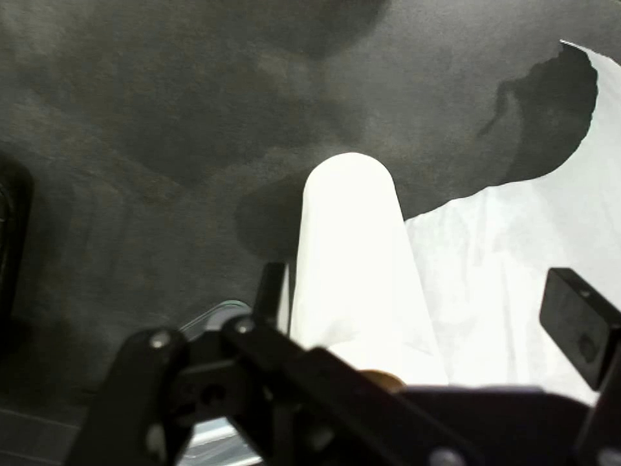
Q1. What's the camera depth reading for the roll at pixel x=352, y=246? Use meters.
A1. ~0.261 m

Q2. Does the camera see the sheet at pixel x=510, y=272 from a shorter distance than the point at x=112, y=17? True or false?
A2. false

Q3. depth of the point at x=329, y=63
Use meters.
A3. ~0.341 m

Q4. farther from camera: the point at x=233, y=57 or the point at x=270, y=245?
A4. the point at x=270, y=245

Q5. In this image, which is closer: the point at x=435, y=182 or the point at x=268, y=353?
A5. the point at x=268, y=353

Q6. is the point at x=438, y=279 further away than 0.7 m from cam
True or false?
A6. false

